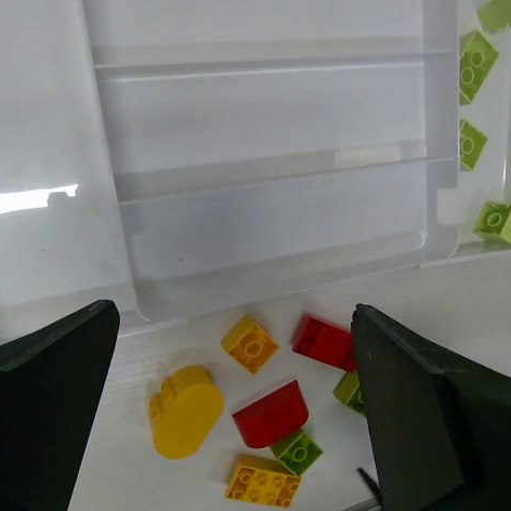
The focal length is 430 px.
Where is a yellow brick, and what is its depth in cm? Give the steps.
Position in the image: (248, 343)
Edge pixels: (232, 328), (266, 361)
Span in the image = sqrt((266 - 232)^2 + (361 - 328)^2) = 47 px
Physical span: about 3.7 cm
Distance = focal length * physical span / span in the image = 430 * 3.7 / 47 = 33.9 cm
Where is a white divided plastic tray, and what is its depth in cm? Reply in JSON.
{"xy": [276, 138], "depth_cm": 32.0}
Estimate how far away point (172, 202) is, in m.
0.304
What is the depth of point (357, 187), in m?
0.350
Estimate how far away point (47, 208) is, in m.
0.280
